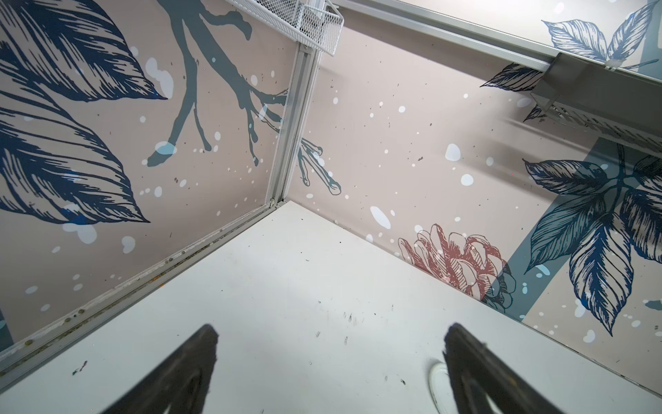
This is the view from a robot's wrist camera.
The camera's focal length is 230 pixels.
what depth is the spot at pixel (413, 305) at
about 42.3 cm
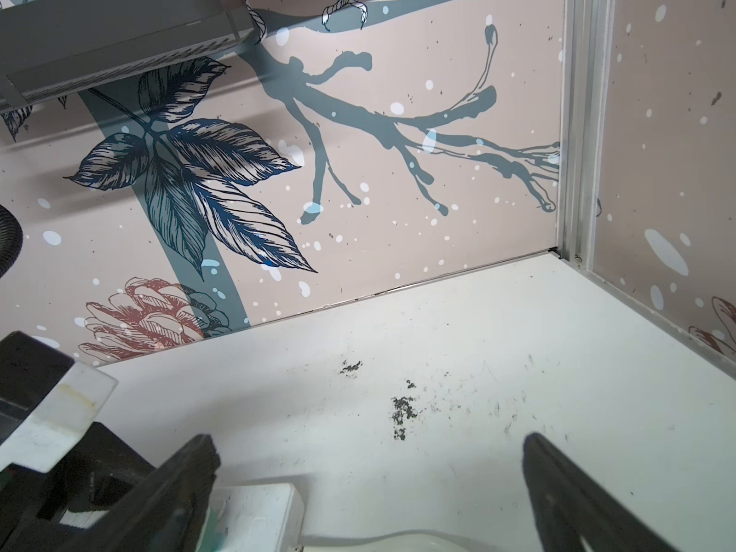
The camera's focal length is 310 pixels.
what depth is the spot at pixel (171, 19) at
about 25.4 cm
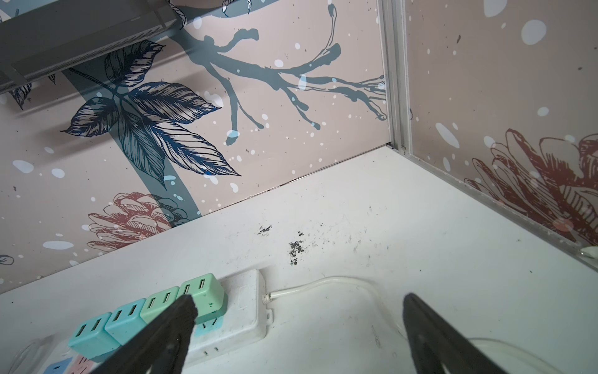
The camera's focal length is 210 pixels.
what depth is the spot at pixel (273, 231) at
about 40.1 cm
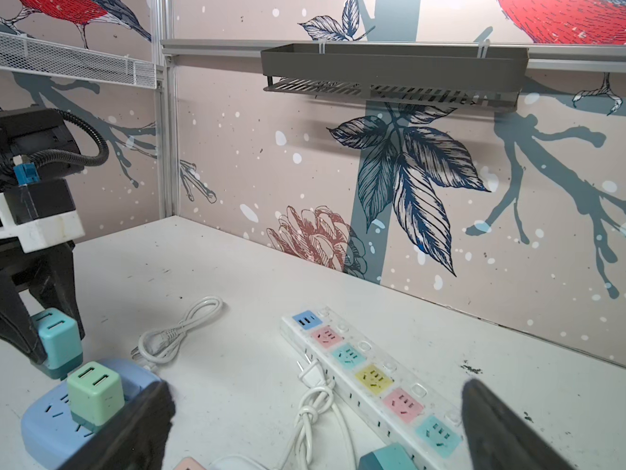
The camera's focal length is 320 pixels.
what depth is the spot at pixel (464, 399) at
about 9.5 cm
